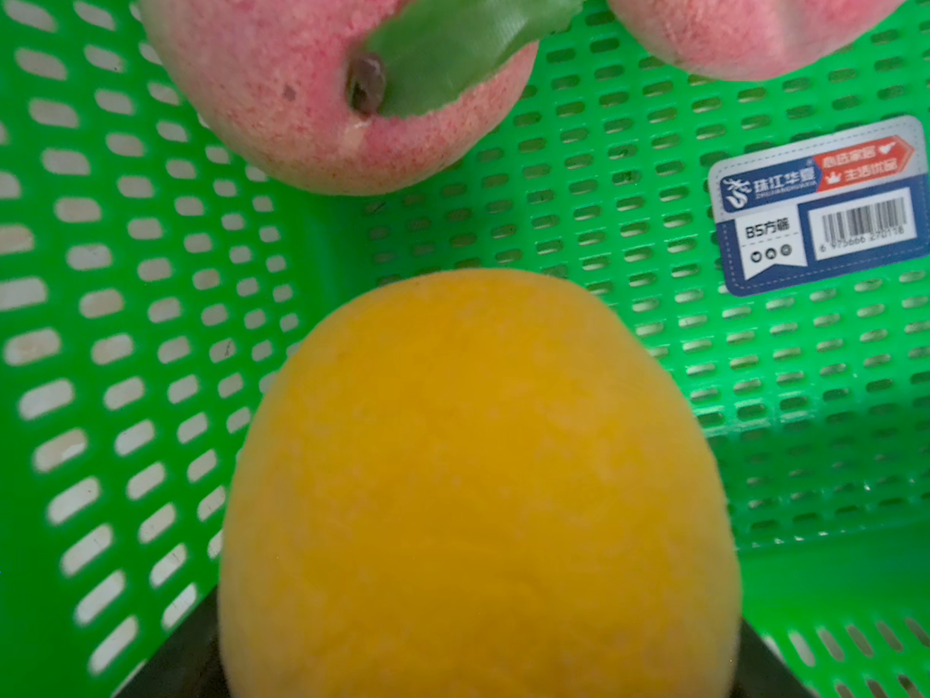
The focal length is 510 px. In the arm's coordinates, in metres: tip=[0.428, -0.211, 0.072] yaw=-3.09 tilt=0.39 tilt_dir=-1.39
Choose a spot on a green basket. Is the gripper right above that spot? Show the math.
Green basket: pixel (22, 290)
Spot straight below the gripper: (462, 454)
Gap right in the image ≈ -0.057 m
Gap up in the image ≈ 0.052 m
Image right, in the arm's axes = (cos(yaw), sin(yaw)) = (cos(-3.09), sin(-3.09)) = (-0.999, -0.052)
Image up, in the arm's axes = (-sin(yaw), cos(yaw)) = (0.052, -0.999)
Move = gap right × image right + gap up × image up = -0.057 × (-0.999, -0.052) + 0.052 × (0.052, -0.999) = (0.060, -0.049) m
Target = tip + move = (0.428, -0.211) + (0.060, -0.049) = (0.488, -0.260) m
Length of the move = √(0.060² + (-0.049)²) = 0.077 m
Lined up (within 0.02 m)? 0.077 ≥ 0.02, so no
